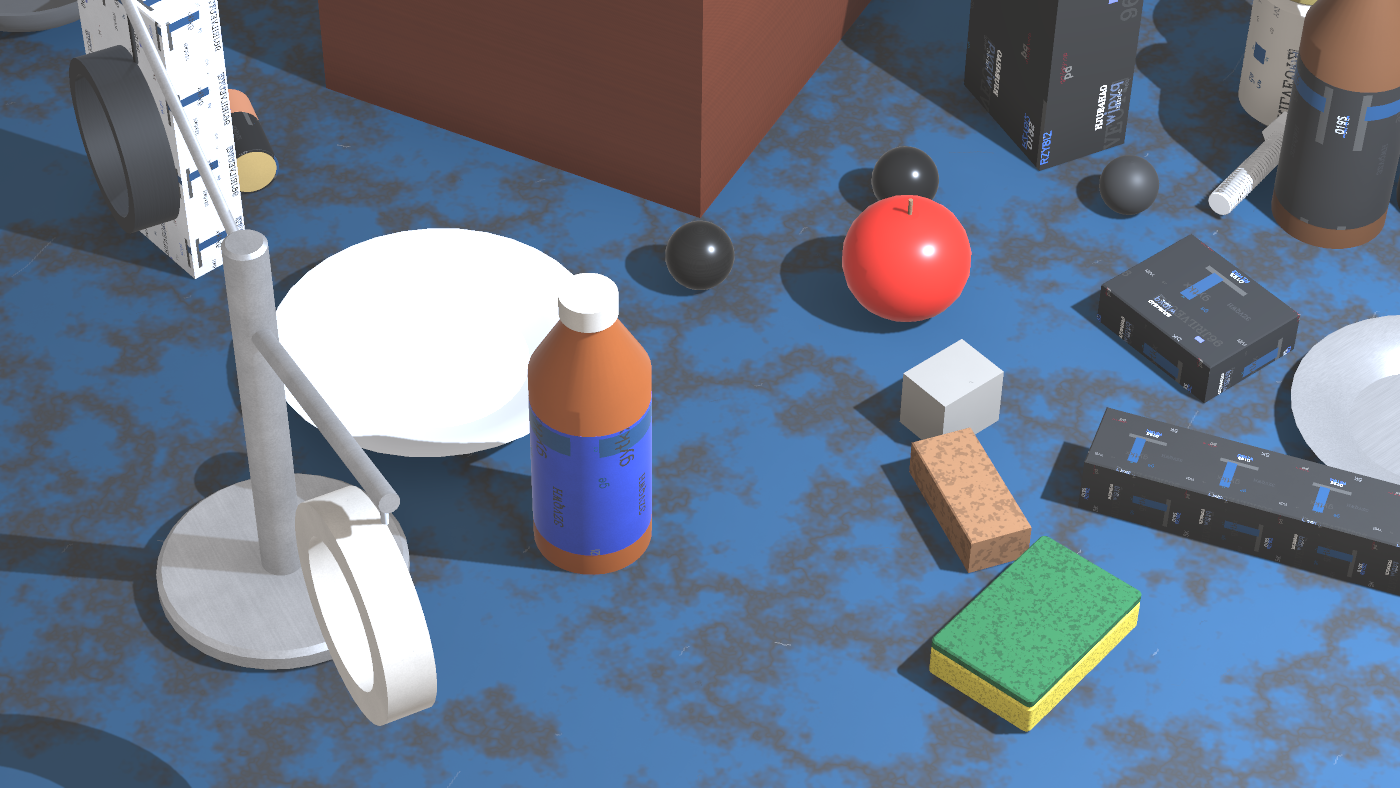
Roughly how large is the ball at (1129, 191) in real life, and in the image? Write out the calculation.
True span ≈ 3.5 cm
Endpoints: (1129, 155), (1129, 214)
Span in pixels = 214 - 155 = 59 px
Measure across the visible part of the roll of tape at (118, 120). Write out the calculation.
True span ≈ 9.2 cm
Endpoints: (97, 51), (152, 226)
Span in pixels = sqrt((152 - 97)^2 + (226 - 51)^2) = 183 px
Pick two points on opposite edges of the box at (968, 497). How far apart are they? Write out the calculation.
True span ≈ 4.0 cm
Endpoints: (936, 516), (1001, 479)
Span in pixels = sqrt((1001 - 936)^2 + (516 - 479)^2) = 75 px
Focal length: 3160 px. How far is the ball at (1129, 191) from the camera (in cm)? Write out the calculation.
Distance from the camera = focal length * true span / span in pixels = 3160 * 3.5 / 59 = 187.5 cm
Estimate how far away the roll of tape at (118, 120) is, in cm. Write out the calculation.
Distance from the camera = focal length * true span / span in pixels = 3160 * 9.2 / 183 = 158.9 cm
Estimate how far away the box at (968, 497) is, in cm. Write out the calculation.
Distance from the camera = focal length * true span / span in pixels = 3160 * 4.0 / 75 = 168.5 cm
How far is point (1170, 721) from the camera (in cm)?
160.0
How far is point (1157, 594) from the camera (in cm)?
166.2
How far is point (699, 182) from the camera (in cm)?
185.3
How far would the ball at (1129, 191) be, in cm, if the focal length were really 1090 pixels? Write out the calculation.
Distance from the camera = focal length * true span / span in pixels = 1090 * 3.5 / 59 = 64.7 cm
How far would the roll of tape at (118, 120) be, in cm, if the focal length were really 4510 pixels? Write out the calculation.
Distance from the camera = focal length * true span / span in pixels = 4510 * 9.2 / 183 = 226.7 cm
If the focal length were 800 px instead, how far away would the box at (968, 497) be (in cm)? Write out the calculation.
Distance from the camera = focal length * true span / span in pixels = 800 * 4.0 / 75 = 42.7 cm
